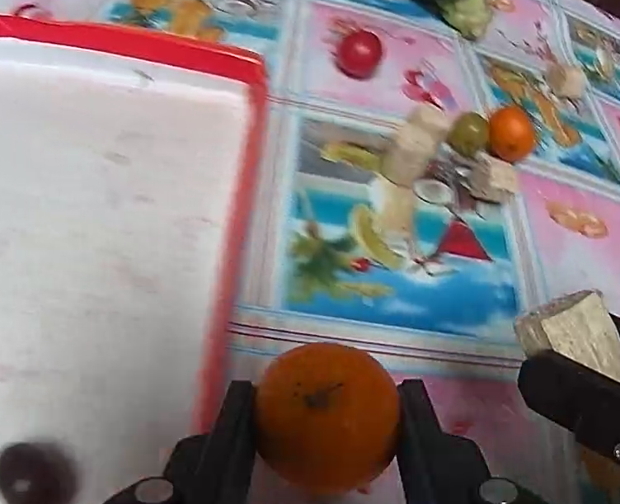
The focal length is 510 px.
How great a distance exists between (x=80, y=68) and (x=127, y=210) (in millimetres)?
110

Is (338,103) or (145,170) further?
(338,103)

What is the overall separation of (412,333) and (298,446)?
0.132 m

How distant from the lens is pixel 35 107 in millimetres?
237

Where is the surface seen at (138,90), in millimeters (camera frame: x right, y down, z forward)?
(-96, -90, 261)

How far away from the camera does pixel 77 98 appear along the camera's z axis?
247 millimetres

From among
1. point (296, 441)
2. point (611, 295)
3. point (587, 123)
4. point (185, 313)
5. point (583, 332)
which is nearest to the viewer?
point (296, 441)

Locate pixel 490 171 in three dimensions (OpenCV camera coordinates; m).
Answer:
(0.098, -0.044, 0.261)

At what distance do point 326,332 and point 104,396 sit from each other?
93mm

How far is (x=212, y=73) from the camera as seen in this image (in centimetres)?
26.3

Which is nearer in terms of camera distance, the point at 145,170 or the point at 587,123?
the point at 145,170

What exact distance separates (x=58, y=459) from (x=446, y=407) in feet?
0.506

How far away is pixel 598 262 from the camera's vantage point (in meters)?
0.279

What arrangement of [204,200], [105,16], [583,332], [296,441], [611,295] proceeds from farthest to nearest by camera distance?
[105,16]
[611,295]
[204,200]
[583,332]
[296,441]

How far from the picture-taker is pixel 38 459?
13.0cm

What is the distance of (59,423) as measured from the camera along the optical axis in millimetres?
157

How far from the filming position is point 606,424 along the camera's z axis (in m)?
0.111

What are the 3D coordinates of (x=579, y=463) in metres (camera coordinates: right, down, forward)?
(0.126, 0.098, 0.198)

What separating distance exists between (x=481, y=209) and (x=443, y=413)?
125 mm

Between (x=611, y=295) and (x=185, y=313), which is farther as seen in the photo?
(x=611, y=295)

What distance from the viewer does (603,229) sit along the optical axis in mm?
299

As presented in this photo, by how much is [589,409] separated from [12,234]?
224mm

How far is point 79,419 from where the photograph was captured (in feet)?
0.524
